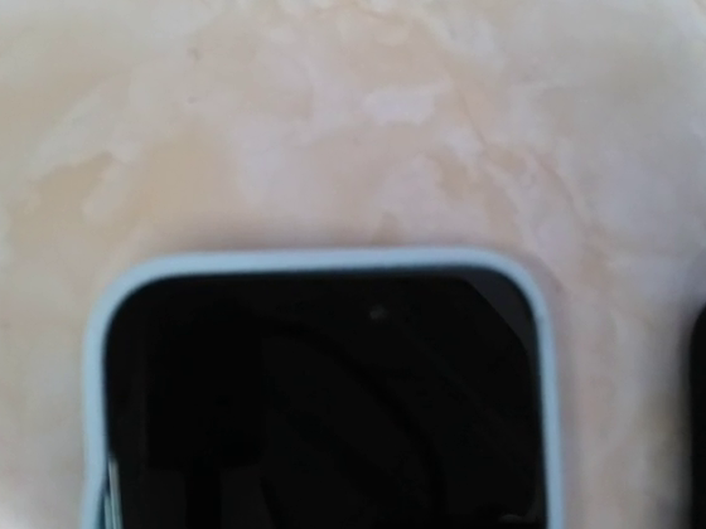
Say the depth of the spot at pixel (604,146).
about 0.128m

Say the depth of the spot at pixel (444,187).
about 0.118m

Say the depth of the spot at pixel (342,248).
about 0.112m

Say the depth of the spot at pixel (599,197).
about 0.126m

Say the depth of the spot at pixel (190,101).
about 0.110m

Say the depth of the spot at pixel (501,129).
about 0.123m

